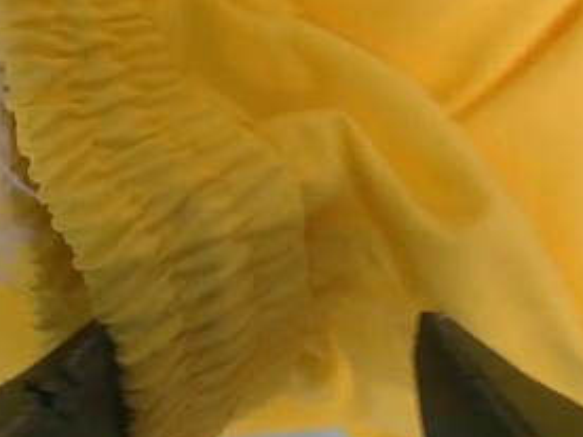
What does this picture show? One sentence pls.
A close-up of yellow cloth with a ruched band, with dark gripper fingers at the lower corners.
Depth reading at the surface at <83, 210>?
128 millimeters.
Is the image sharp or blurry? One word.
Blurry
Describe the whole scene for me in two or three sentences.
Yellow fabric fills nearly the whole view, with a gathered, elastic-looking band running down the left side and smoother folds to the right. Two dark, blurry gripper fingers poke in at the bottom left and bottom right. A bit of something pale shows at the left edge and at the bottom.
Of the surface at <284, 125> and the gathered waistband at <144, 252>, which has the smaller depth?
The gathered waistband at <144, 252>.
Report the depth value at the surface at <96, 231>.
128 millimeters.
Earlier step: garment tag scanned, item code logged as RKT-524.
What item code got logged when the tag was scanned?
RKT-524
